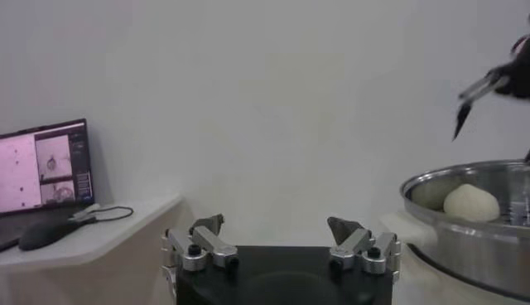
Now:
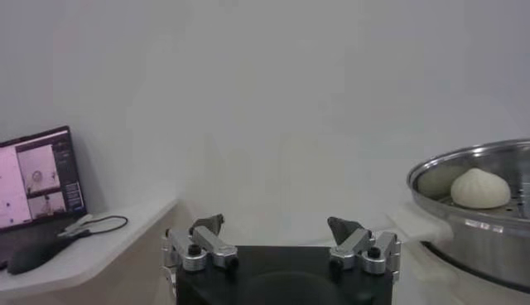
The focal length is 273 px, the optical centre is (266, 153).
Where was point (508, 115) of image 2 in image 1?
[506, 139]
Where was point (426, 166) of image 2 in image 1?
[421, 179]
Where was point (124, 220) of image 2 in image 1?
[130, 211]
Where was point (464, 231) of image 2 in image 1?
[448, 236]
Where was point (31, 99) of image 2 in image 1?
[54, 91]
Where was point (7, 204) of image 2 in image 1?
[21, 188]
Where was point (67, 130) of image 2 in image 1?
[84, 123]
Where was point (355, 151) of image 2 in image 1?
[356, 163]
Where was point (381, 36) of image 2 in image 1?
[387, 55]
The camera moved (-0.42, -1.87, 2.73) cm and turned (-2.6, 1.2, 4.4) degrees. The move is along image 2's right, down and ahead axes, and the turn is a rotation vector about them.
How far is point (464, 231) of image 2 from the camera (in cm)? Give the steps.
Same point in image 1: (448, 236)
Lens distortion: small
Without the rotation = (448, 236) rotated by (2.6, -1.2, -4.4) degrees = (443, 208)
Shift in y = 208 − 231 = -23 px
Pixels from centre = 208 − 153 = 55 px
Depth = (focal length × move down − pixels from centre × move ahead) / shift = (273 × (-1.87) − 55 × 2.73) / (-23) = (-510.51 − 150.15) / (-23) = -660.66 / (-23) = 28.7 cm
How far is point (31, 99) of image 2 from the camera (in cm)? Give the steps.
Same point in image 1: (54, 91)
Lens distortion: small
Without the rotation = (54, 91) rotated by (2.6, -1.2, -4.4) degrees = (38, 94)
Shift in x = 38 − 31 = 7 px, too small to triangulate
Depth ≈ 75.7 cm
